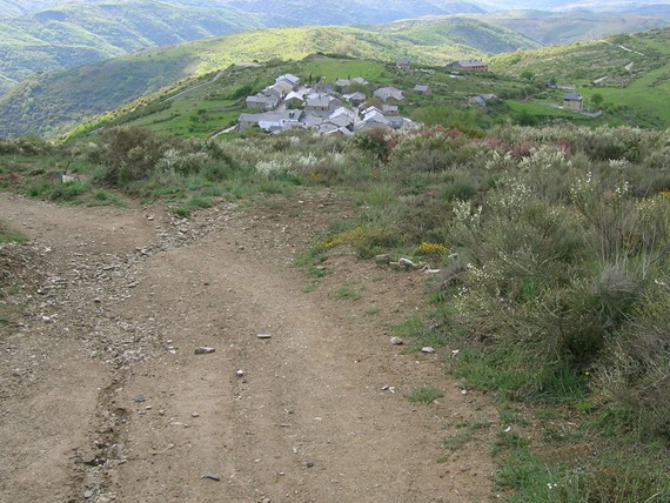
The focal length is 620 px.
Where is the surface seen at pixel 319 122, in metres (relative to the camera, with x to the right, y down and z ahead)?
(-1.79, -14.56, 70.45)

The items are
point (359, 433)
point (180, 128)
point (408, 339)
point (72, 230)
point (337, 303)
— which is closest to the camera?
point (359, 433)

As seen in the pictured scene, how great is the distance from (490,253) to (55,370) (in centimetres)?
500

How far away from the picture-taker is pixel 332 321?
25.6ft

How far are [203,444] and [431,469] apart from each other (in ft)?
6.42

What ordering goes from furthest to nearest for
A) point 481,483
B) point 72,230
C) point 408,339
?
point 72,230 → point 408,339 → point 481,483

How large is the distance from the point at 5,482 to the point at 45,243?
637 cm

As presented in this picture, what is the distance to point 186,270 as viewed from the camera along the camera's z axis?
9729mm

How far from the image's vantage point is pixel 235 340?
7.47 m

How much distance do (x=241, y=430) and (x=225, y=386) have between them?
0.92m

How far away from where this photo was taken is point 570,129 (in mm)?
21603

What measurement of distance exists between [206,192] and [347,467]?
31.6ft

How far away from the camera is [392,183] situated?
13.9m

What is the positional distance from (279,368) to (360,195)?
7041mm

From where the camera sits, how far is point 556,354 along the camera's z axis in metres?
5.48

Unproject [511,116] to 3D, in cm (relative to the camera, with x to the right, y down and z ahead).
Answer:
(1911, -1454, 6714)

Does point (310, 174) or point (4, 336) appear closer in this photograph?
point (4, 336)

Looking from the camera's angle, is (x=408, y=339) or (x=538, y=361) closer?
(x=538, y=361)

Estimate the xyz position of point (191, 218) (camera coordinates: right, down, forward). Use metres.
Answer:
(-2.82, -0.66, 12.24)

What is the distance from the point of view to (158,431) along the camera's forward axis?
5.61 metres

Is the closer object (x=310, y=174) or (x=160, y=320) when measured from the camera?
(x=160, y=320)

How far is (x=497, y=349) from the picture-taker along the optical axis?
19.9ft

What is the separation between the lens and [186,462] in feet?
16.9
